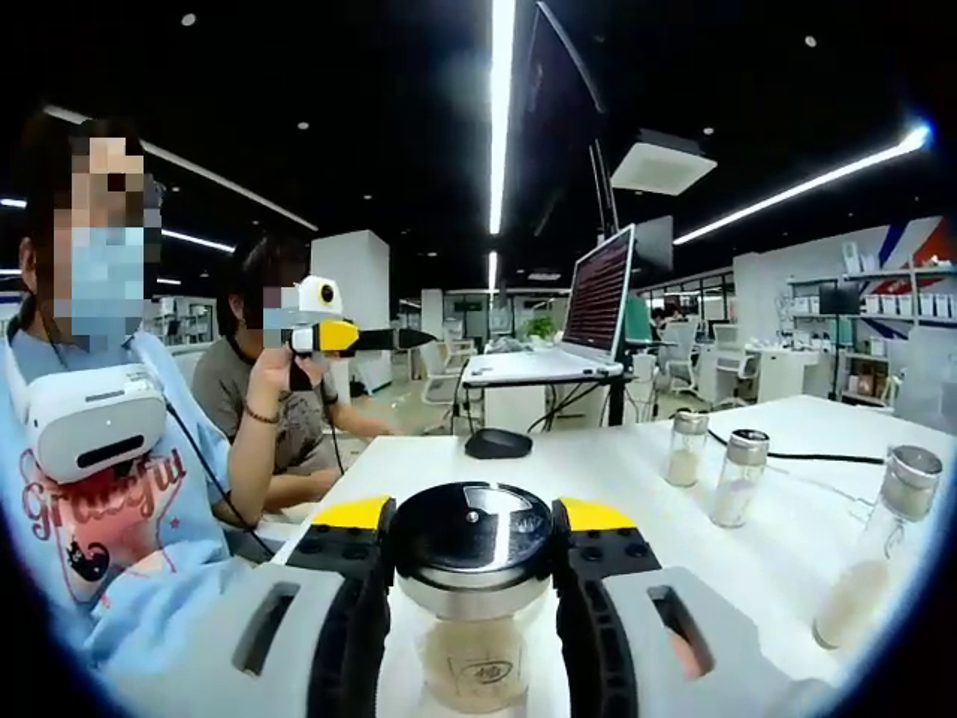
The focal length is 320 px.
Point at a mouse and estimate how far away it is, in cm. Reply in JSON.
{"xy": [489, 442], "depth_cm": 44.9}
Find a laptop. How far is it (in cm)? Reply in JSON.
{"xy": [586, 355], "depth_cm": 58.9}
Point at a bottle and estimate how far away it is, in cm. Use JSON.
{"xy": [690, 430], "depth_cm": 28.7}
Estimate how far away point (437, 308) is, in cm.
535.1
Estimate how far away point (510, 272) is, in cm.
516.8
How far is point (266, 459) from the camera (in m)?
0.342
